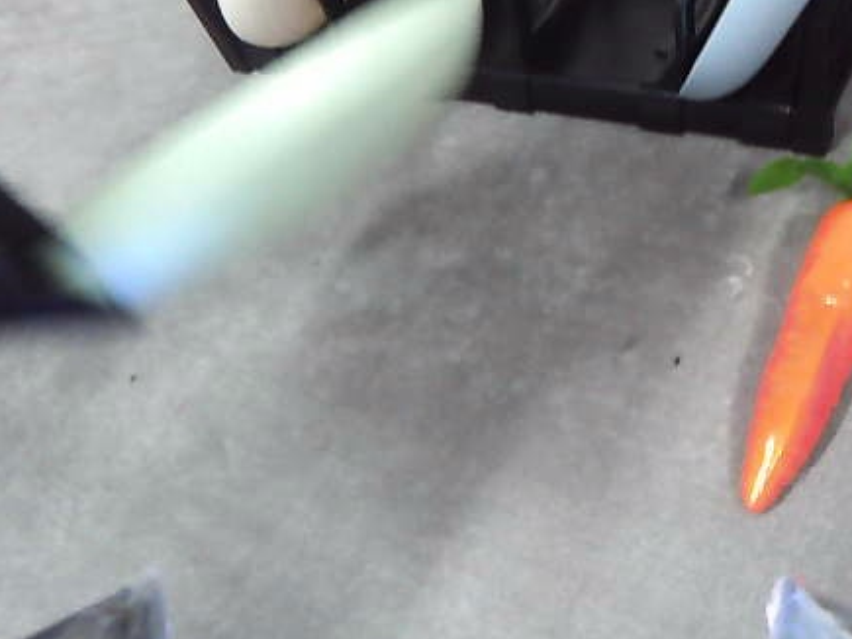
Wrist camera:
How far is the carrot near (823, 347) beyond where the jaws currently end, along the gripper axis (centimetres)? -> about 22.6cm
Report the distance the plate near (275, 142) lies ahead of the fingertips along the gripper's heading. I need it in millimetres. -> about 107mm
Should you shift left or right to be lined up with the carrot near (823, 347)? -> right
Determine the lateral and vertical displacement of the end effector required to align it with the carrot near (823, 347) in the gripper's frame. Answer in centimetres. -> right: 13.9cm / down: 2.4cm
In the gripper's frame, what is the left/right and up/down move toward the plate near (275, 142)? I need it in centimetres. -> left: 4.8cm / up: 6.1cm
